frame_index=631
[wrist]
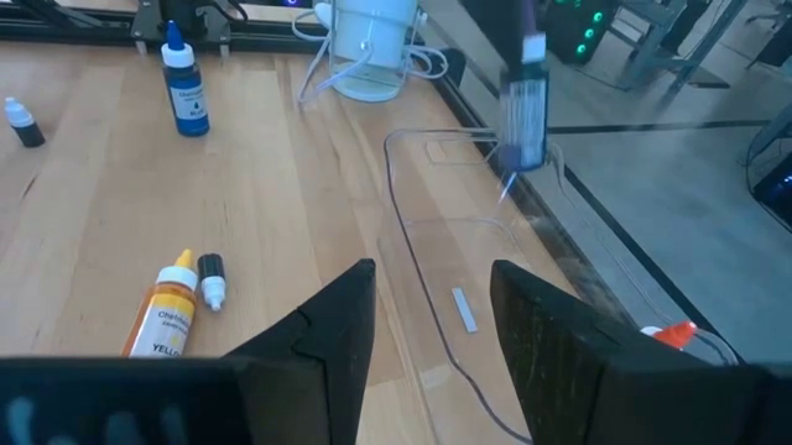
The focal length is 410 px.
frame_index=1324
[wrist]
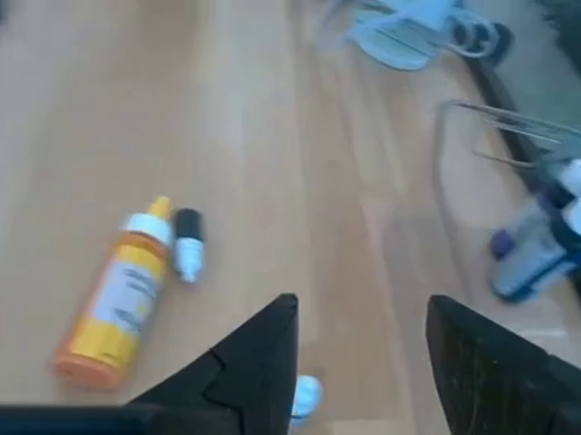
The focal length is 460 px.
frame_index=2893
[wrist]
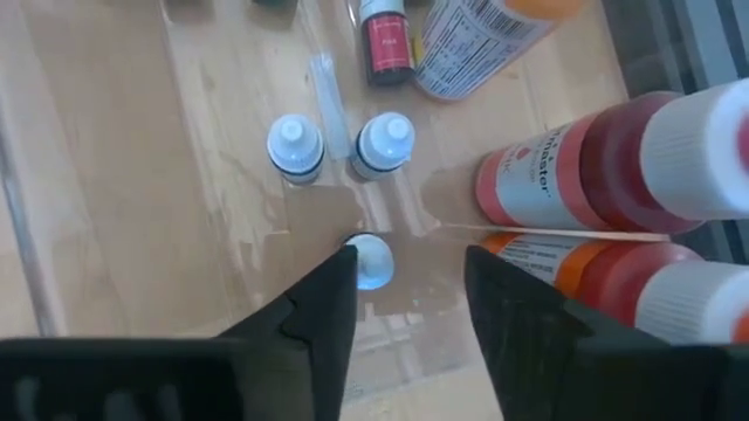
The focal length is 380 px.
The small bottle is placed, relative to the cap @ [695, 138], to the left in this shot.
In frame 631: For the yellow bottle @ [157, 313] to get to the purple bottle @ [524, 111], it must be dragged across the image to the right.
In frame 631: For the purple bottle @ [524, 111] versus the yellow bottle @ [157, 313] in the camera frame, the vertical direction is up.
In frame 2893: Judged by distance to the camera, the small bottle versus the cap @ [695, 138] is farther.
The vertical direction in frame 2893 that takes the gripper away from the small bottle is down.
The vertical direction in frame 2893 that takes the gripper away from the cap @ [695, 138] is down.
